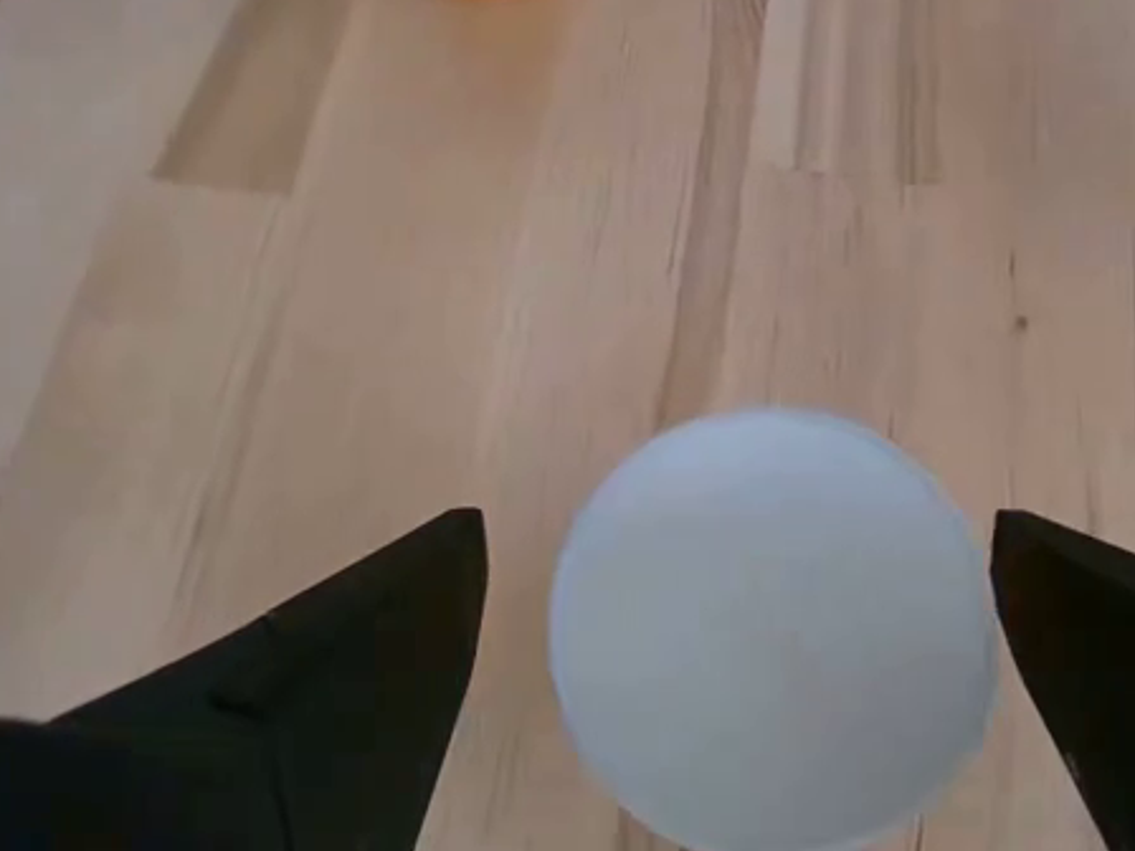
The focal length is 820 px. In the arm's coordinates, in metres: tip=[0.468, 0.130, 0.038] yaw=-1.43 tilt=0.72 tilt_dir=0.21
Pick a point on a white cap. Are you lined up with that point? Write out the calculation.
White cap: pixel (771, 624)
Spot straight below the gripper: (754, 535)
Error right in the picture ≈ 0.000 m
Error up in the picture ≈ -0.014 m
Picture right, in the arm's axes = (cos(yaw), sin(yaw)) = (cos(-1.43), sin(-1.43)) = (0.140, -0.990)
Picture up, in the arm's axes = (-sin(yaw), cos(yaw)) = (0.990, 0.140)
Move = error right · picture right + error up · picture up = 0.000 · (0.140, -0.990) + (-0.014) · (0.990, 0.140) = (-0.014, -0.002) m
New position = tip + move = (0.468, 0.130) + (-0.014, -0.002) = (0.454, 0.128) m
Distance to move = √((-0.014)² + (-0.002)²) = 0.014 m
Lined up (within 0.02 m)? 0.014 < 0.02, so yes
